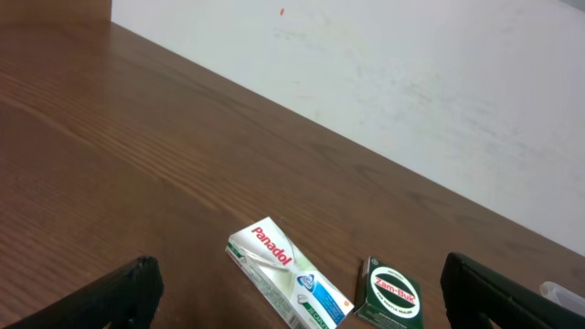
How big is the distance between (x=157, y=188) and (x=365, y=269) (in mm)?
242

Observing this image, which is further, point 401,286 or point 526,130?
point 526,130

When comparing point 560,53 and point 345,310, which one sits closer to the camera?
point 345,310

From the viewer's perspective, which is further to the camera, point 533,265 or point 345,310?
point 533,265

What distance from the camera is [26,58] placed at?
0.424 m

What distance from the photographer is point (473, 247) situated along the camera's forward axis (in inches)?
18.12

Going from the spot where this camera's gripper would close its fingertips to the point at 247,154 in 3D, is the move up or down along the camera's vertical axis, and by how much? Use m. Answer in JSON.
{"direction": "up", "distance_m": 0.049}

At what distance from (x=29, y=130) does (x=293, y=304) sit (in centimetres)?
33.7

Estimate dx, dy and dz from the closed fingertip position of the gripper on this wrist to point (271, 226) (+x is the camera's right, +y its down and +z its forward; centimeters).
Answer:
(-2.2, 2.8, 20.7)

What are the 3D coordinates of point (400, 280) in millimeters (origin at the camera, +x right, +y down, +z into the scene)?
(113, 122, 314)

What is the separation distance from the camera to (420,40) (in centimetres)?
49.4

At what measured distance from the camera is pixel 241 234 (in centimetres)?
28.4

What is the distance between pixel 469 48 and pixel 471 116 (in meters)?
0.116

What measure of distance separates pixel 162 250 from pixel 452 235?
1.388 ft

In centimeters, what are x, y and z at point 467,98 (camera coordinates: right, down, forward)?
(30.1, -11.7, 51.4)

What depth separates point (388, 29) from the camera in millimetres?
500

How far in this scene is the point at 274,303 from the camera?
0.842 ft

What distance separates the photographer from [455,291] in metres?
0.074

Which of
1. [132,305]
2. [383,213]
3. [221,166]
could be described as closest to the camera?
[132,305]

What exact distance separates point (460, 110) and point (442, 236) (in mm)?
229

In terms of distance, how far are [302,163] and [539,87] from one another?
405 millimetres

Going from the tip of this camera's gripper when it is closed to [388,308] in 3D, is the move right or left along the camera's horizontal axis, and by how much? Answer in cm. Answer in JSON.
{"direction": "right", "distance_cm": 8.9}

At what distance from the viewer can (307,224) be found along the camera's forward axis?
0.366 m

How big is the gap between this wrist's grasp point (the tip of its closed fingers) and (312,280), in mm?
182

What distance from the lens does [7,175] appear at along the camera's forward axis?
0.884 ft

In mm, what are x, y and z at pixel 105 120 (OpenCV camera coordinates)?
(-244, -58, 380)

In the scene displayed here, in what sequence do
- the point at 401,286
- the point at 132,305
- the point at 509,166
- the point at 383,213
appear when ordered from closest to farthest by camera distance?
the point at 132,305 < the point at 401,286 < the point at 383,213 < the point at 509,166
